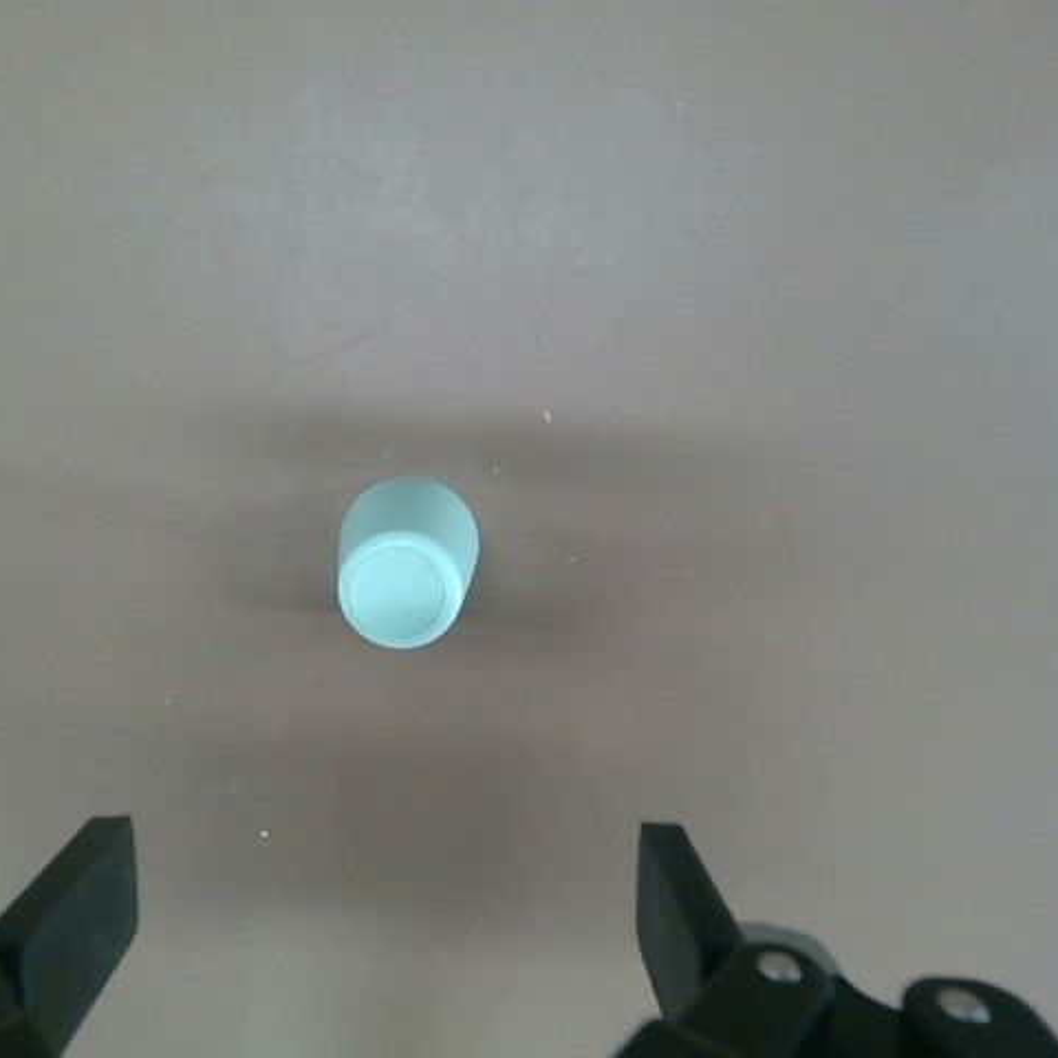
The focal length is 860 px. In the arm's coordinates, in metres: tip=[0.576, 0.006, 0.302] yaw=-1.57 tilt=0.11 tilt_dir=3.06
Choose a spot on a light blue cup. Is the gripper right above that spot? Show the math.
Light blue cup: at (411, 541)
Where the gripper would land: (427, 555)
Gap right in the picture ≈ -0.007 m
Gap up in the picture ≈ 0.006 m
Picture right, in the arm's axes = (cos(yaw), sin(yaw)) = (cos(-1.57), sin(-1.57)) = (0.001, -1.000)
Picture up, in the arm's axes = (-sin(yaw), cos(yaw)) = (1.000, 0.001)
Move = gap right * picture right + gap up * picture up = -0.007 * (0.001, -1.000) + 0.006 * (1.000, 0.001) = (0.006, 0.007) m
Goal = tip + move = (0.576, 0.006) + (0.006, 0.007) = (0.582, 0.013) m
Length of the move = sqrt(0.006^2 + 0.007^2) = 0.009 m
Lined up (within 0.02 m)? 0.009 < 0.02, so yes
